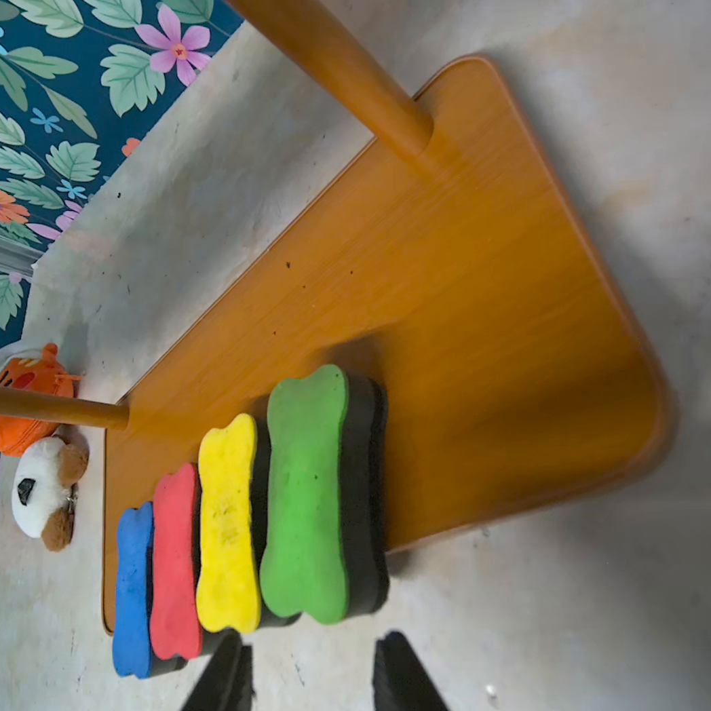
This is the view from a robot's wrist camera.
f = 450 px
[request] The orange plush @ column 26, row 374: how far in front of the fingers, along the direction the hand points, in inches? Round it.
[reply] Around 12 in forward.
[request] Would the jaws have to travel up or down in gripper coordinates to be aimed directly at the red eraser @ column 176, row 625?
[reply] In the gripper's own frame, the vertical direction toward the red eraser @ column 176, row 625 is down.
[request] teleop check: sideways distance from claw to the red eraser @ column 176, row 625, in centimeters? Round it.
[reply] About 5 cm to the left.
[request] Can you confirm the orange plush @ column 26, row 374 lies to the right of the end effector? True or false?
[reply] false
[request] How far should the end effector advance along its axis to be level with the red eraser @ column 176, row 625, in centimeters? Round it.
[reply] 6 cm in the pointing direction.
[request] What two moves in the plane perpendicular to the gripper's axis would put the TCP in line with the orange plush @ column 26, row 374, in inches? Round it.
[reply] Go 9 in to the left and 3 in down.
